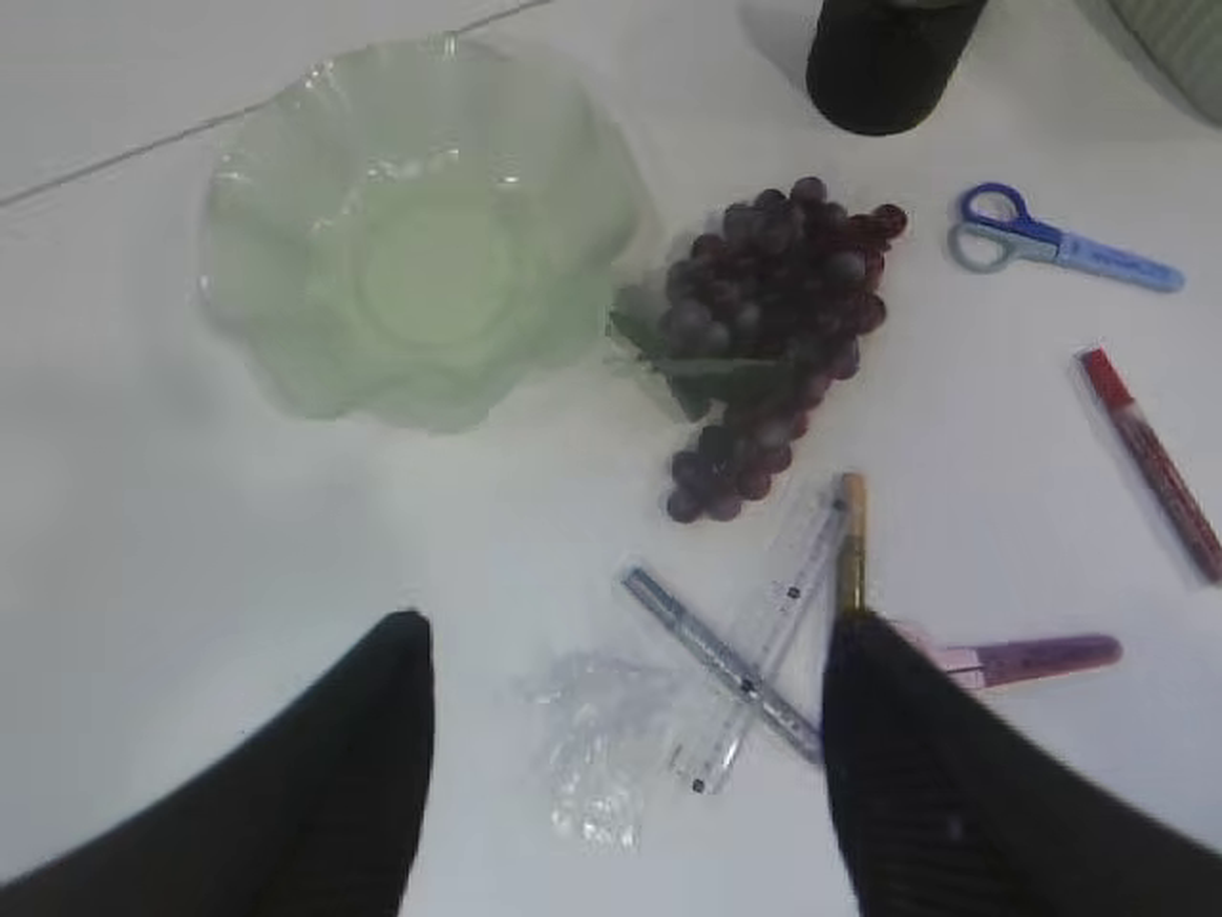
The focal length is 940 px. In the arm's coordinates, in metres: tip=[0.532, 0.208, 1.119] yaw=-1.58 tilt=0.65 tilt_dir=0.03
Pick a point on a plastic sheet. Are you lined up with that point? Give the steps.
Plastic sheet: pixel (610, 744)
Going straight down, the gripper lands at: (639, 695)
Gap right in the picture ≈ -0.014 m
Gap up in the picture ≈ -0.023 m
Picture right, in the arm's axes = (cos(yaw), sin(yaw)) = (cos(-1.58), sin(-1.58)) = (-0.009, -1.000)
Picture up, in the arm's axes = (-sin(yaw), cos(yaw)) = (1.000, -0.009)
Move = gap right * picture right + gap up * picture up = -0.014 * (-0.009, -1.000) + (-0.023) * (1.000, -0.009) = (-0.023, 0.014) m
New position = tip + move = (0.532, 0.208) + (-0.023, 0.014) = (0.509, 0.222) m
Distance to move = sqrt((-0.023)^2 + 0.014^2) = 0.027 m
Lined up (within 0.02 m)? 0.027 >= 0.02, so no
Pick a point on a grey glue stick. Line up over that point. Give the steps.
Grey glue stick: pixel (718, 660)
Going straight down, the gripper lands at: (639, 695)
Gap right in the picture ≈ 0.039 m
Gap up in the picture ≈ 0.016 m
Picture right, in the arm's axes = (cos(yaw), sin(yaw)) = (cos(-1.58), sin(-1.58)) = (-0.009, -1.000)
Picture up, in the arm's axes = (-sin(yaw), cos(yaw)) = (1.000, -0.009)
Move = gap right * picture right + gap up * picture up = 0.039 * (-0.009, -1.000) + 0.016 * (1.000, -0.009) = (0.016, -0.039) m
New position = tip + move = (0.532, 0.208) + (0.016, -0.039) = (0.548, 0.169) m
Distance to move = sqrt(0.016^2 + (-0.039)^2) = 0.042 m
Lined up already (within 0.02 m)? 0.042 >= 0.02, so no
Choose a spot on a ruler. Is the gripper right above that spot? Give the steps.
Ruler: pixel (764, 642)
Going straight down, the gripper lands at: (639, 695)
Gap right in the picture ≈ 0.062 m
Gap up in the picture ≈ 0.026 m
Picture right, in the arm's axes = (cos(yaw), sin(yaw)) = (cos(-1.58), sin(-1.58)) = (-0.009, -1.000)
Picture up, in the arm's axes = (-sin(yaw), cos(yaw)) = (1.000, -0.009)
Move = gap right * picture right + gap up * picture up = 0.062 * (-0.009, -1.000) + 0.026 * (1.000, -0.009) = (0.025, -0.062) m
New position = tip + move = (0.532, 0.208) + (0.025, -0.062) = (0.557, 0.146) m
Distance to move = sqrt(0.025^2 + (-0.062)^2) = 0.067 m
Lined up (within 0.02 m)? 0.067 >= 0.02, so no
